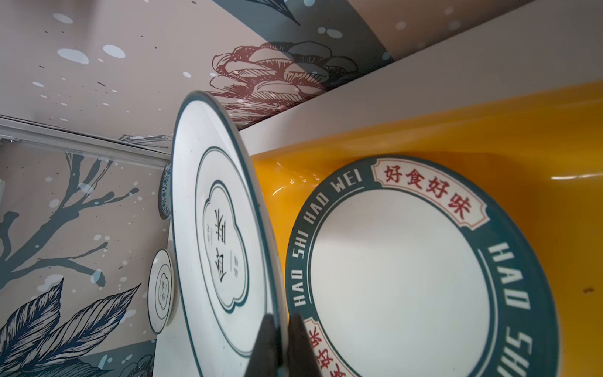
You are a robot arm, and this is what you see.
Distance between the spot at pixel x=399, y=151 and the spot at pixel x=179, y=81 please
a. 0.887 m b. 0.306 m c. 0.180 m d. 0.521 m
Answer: b. 0.306 m
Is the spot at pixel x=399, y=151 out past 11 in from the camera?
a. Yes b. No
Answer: b. No
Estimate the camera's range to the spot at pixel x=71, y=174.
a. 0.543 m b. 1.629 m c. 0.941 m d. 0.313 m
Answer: a. 0.543 m
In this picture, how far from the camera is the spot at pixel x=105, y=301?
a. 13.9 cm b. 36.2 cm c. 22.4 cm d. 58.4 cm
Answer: d. 58.4 cm
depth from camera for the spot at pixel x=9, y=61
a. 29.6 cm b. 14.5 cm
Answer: a. 29.6 cm
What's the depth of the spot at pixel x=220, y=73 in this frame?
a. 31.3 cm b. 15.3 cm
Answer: a. 31.3 cm
